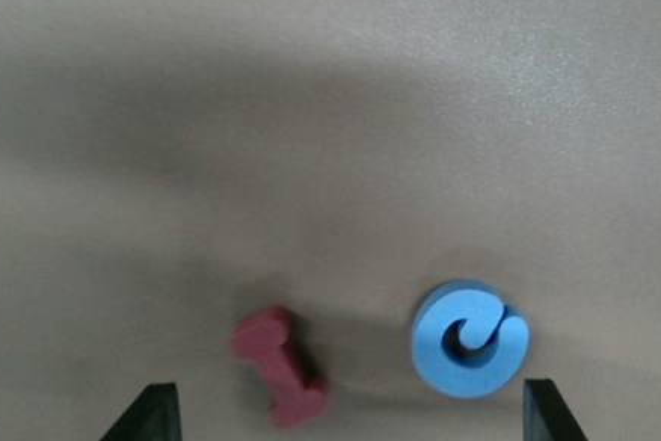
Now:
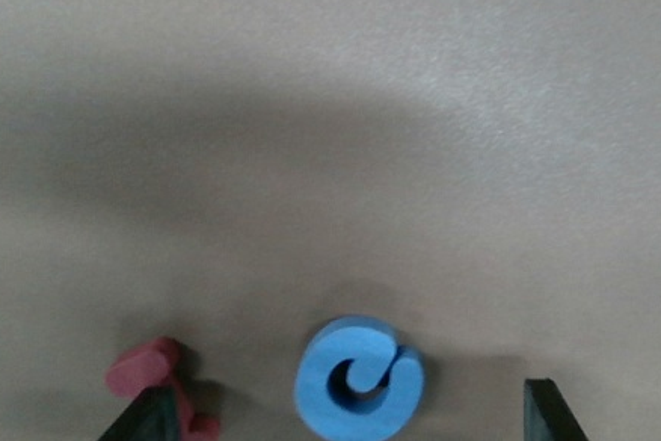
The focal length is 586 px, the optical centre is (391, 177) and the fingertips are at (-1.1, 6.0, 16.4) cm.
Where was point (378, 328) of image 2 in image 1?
[486, 290]
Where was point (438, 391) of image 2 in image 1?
[542, 346]
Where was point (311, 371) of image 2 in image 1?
[426, 330]
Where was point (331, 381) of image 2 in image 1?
[444, 339]
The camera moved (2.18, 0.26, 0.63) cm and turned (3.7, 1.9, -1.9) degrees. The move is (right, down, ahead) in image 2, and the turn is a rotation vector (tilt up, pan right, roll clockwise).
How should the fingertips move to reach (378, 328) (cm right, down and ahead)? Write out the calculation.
In image 1: (486, 290)
Lens distortion: small
Without the rotation = (486, 290) rotated by (-3.7, -1.9, 1.9) degrees = (463, 332)
Shift in x = 463 - 378 = 85 px
Pixels from centre = 463 - 391 = 72 px
Depth = (focal length * move right - pixels from centre * move ahead) / shift = (586 * 2.18 - 72 * 0.63) / 85 = (1277.48 - 45.36) / 85 = 1232.12 / 85 = 14.5 cm
Right of the camera = (x - centre x) * depth / focal length = (378 - 391) * 14.5 / 586 = -0.3 cm
Down from the camera = (y - centre y) * depth / focal length = (328 - 177) * 14.5 / 586 = 3.7 cm
From the fingertips = (right, down, depth) - fingertips = (-0.3, 3.7, 14.5) - (-1.1, 6.0, 16.4) = (0.8, -2.3, -1.9) cm
Between the fingers? no
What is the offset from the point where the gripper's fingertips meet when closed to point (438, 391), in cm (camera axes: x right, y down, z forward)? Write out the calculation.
In image 1: (542, 346)
Lens distortion: small
Without the rotation = (542, 346) rotated by (-3.7, -1.9, 1.9) degrees = (518, 391)
Shift in x = 518 - 438 = 80 px
Pixels from centre = 518 - 391 = 127 px
Depth = (focal length * move right - pixels from centre * move ahead) / shift = (586 * 2.18 - 127 * 0.63) / 80 = (1277.48 - 80.01) / 80 = 1197.47 / 80 = 15.0 cm
Right of the camera = (x - centre x) * depth / focal length = (438 - 391) * 15.0 / 586 = 1.2 cm
Down from the camera = (y - centre y) * depth / focal length = (391 - 177) * 15.0 / 586 = 5.5 cm
From the fingertips = (right, down, depth) - fingertips = (1.2, 5.5, 15.0) - (-1.1, 6.0, 16.4) = (2.3, -0.5, -1.4) cm
Between the fingers? maybe
